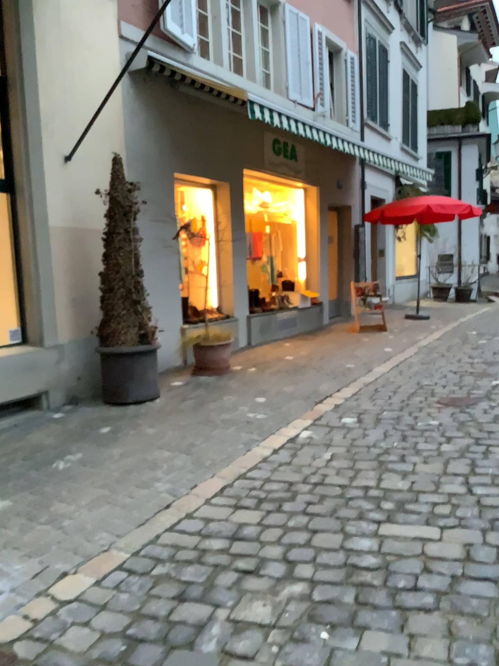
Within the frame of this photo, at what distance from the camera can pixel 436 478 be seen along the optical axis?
10.2ft

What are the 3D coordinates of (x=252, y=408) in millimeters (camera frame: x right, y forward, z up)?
(31, 4730, -702)

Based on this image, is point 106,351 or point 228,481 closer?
point 228,481

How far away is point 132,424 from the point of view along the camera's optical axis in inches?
173

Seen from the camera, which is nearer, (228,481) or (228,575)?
(228,575)

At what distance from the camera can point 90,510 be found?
3010 mm

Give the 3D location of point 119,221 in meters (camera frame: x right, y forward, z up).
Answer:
(-1.13, 4.88, 0.91)

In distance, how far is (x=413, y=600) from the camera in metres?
2.07

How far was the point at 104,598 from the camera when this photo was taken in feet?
7.48

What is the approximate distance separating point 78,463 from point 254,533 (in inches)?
58.0

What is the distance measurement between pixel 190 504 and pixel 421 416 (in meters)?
2.07

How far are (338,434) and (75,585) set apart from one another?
7.22 feet

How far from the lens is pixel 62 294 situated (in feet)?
16.3

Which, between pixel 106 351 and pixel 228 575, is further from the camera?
pixel 106 351

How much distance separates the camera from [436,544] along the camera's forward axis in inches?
95.8

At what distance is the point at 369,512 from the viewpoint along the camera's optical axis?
281 cm

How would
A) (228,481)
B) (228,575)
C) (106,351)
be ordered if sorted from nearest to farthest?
(228,575), (228,481), (106,351)

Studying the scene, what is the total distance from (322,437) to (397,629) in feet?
6.93

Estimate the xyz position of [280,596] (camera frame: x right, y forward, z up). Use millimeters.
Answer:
(127, 2193, -1062)

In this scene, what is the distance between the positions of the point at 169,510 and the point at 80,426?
5.31ft

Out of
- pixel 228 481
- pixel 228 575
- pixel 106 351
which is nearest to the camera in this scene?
pixel 228 575

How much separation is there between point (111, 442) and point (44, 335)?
1.38 metres

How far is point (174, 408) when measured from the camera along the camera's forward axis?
4746 mm
